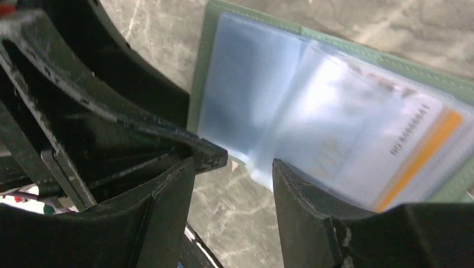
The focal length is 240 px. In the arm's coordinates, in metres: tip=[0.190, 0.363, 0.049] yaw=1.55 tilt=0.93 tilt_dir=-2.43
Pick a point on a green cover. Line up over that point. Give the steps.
Green cover: pixel (451, 192)
Spot straight below the gripper: (260, 152)
Offset right in the image ≈ 0.103 m
Offset up in the image ≈ -0.001 m
Image right, in the arm's axes = (cos(yaw), sin(yaw)) = (cos(1.55), sin(1.55)) = (0.021, 1.000)
Image up, in the arm's axes = (-sin(yaw), cos(yaw)) = (-1.000, 0.021)
Move = offset right × image right + offset up × image up = 0.103 × (0.021, 1.000) + (-0.001) × (-1.000, 0.021) = (0.003, 0.103) m
New position = tip + move = (0.190, 0.363) + (0.003, 0.103) = (0.193, 0.466) m
Distance to move = √(0.003² + 0.103²) = 0.103 m
Lined up already (within 0.02 m)? 0.103 ≥ 0.02, so no
